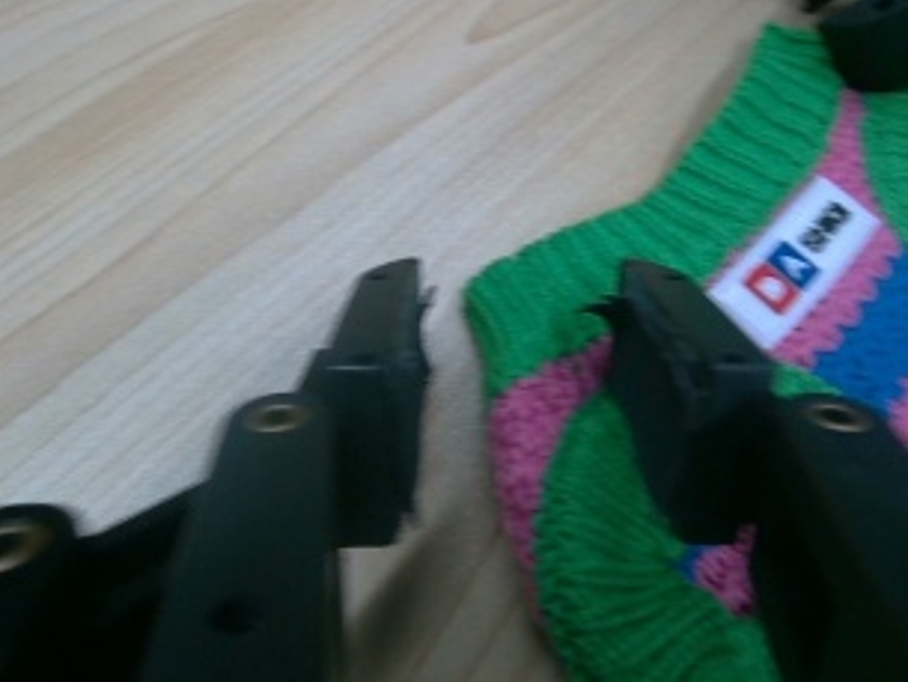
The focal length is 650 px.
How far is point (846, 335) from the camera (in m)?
0.104
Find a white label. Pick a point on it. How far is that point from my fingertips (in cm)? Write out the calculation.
Where the fingertips would meet: pixel (531, 336), depth ≈ 11.2 cm
White label: pixel (808, 245), depth ≈ 11.0 cm
Forward = object depth - fingertip depth = 11.0 - 11.2 = -0.2 cm
Right of the fingertips ≈ 4.7 cm
Down from the fingertips ≈ -1.6 cm
Total distance = √(forward² + right² + down²) = √((-0.2)² + 4.7² + (-1.6)²) = 5.0 cm
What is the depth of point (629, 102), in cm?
14.5
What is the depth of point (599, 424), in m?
0.093
